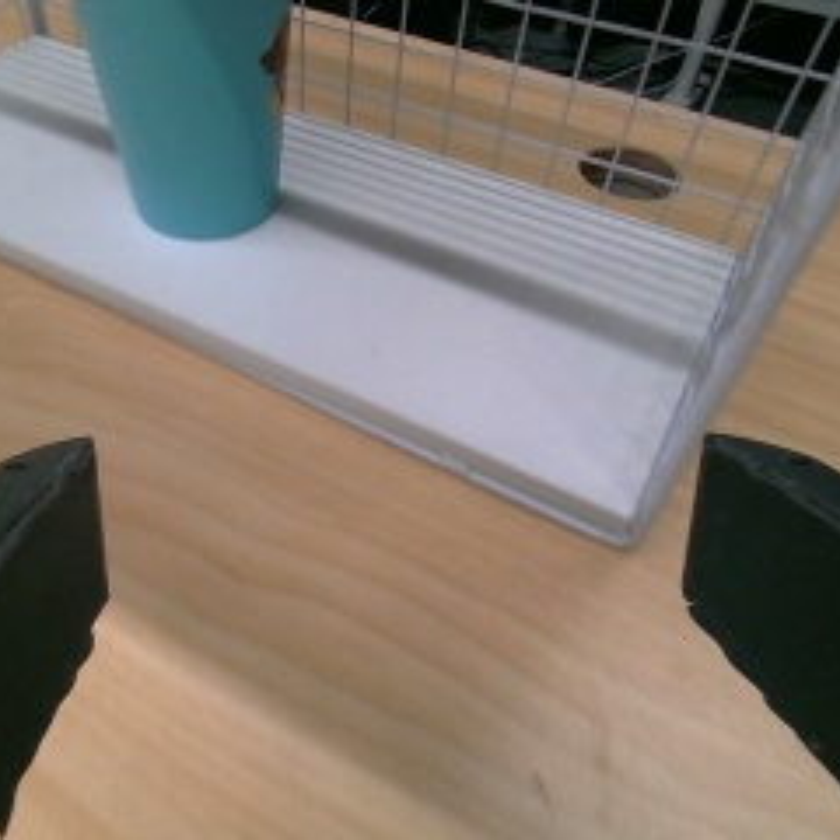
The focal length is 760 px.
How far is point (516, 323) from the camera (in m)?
0.29
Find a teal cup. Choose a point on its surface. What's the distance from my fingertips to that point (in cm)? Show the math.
Where the fingertips would meet: pixel (387, 478), depth: about 11.2 cm
Teal cup: pixel (187, 113), depth: about 27.8 cm
Ahead = object depth - fingertip depth = 27.8 - 11.2 = 16.6 cm
Right of the fingertips: about -6.0 cm
Down from the fingertips: about -12.2 cm
Total distance = sqrt(ahead^2 + right^2 + down^2) = sqrt(16.6^2 + (-6.0)^2 + (-12.2)^2) = 21.5 cm
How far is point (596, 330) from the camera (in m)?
0.29
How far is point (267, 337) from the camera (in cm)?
27.8
